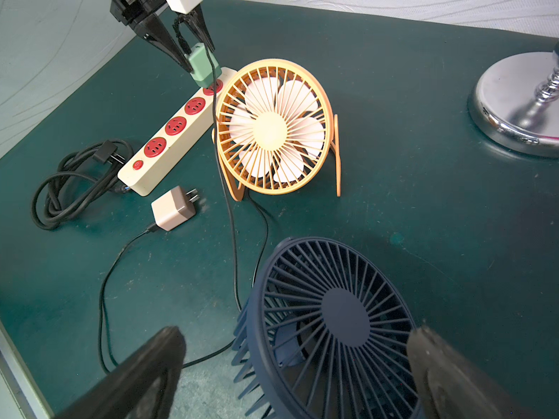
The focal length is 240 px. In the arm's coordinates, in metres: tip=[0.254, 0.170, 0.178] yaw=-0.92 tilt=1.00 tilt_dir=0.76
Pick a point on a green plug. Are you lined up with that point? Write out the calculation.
Green plug: at (202, 74)
Spot straight below the gripper: (307, 347)
Offset right in the picture ≈ -0.156 m
Offset up in the picture ≈ 0.349 m
Picture right, in the arm's axes = (cos(yaw), sin(yaw)) = (cos(-0.92), sin(-0.92)) = (0.606, -0.796)
Picture up, in the arm's axes = (-sin(yaw), cos(yaw)) = (0.796, 0.606)
Move = offset right × picture right + offset up × picture up = -0.156 × (0.606, -0.796) + 0.349 × (0.796, 0.606) = (0.183, 0.336) m
Target = tip + move = (0.254, 0.170) + (0.183, 0.336) = (0.437, 0.506) m
Length of the move = √(0.183² + 0.336²) = 0.383 m
Lined up (within 0.02 m)? 0.383 ≥ 0.02, so no
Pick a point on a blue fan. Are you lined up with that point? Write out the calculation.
Blue fan: at (324, 325)
Spot straight below the gripper: (307, 347)
Offset right in the picture ≈ 0.010 m
Offset up in the picture ≈ 0.012 m
Picture right, in the arm's axes = (cos(yaw), sin(yaw)) = (cos(-0.92), sin(-0.92)) = (0.606, -0.796)
Picture up, in the arm's axes = (-sin(yaw), cos(yaw)) = (0.796, 0.606)
Move = offset right × picture right + offset up × picture up = 0.010 × (0.606, -0.796) + 0.012 × (0.796, 0.606) = (0.016, -0.001) m
Target = tip + move = (0.254, 0.170) + (0.016, -0.001) = (0.270, 0.169) m
Length of the move = √(0.016² + (-0.001)²) = 0.016 m
Lined up (within 0.02 m)? 0.016 < 0.02, so yes
